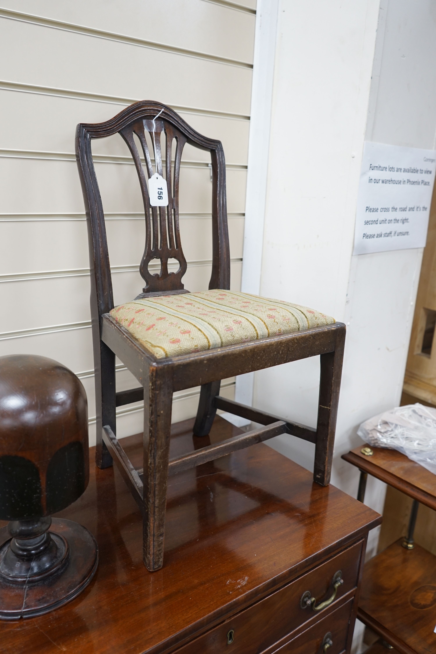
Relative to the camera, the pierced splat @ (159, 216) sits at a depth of 5 ft.
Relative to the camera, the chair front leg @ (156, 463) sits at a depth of 4 ft.
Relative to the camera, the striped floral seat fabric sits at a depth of 4 ft.
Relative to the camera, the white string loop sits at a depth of 5 ft.
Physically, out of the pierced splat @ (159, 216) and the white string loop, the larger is the pierced splat.
